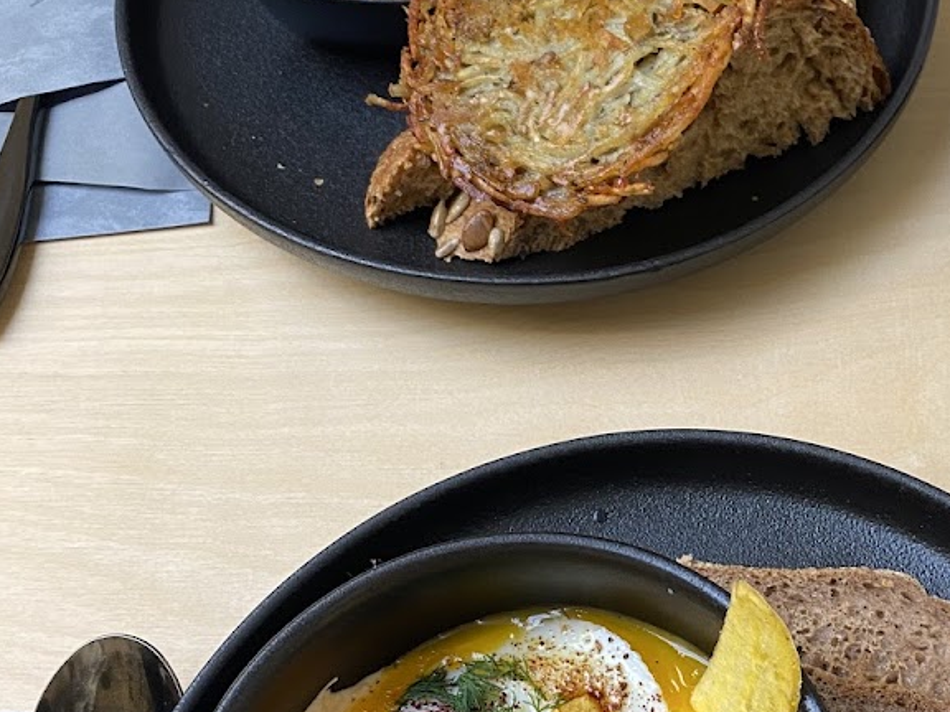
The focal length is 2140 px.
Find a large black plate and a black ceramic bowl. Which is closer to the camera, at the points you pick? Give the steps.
Large black plate: pixel (314, 99), depth ≈ 69.6 cm
Black ceramic bowl: pixel (350, 660), depth ≈ 53.0 cm
Compare the depths: 53.0 < 69.6
Closer to the camera: black ceramic bowl
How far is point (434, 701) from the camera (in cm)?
54.0
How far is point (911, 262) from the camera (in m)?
0.675
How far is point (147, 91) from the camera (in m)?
0.679
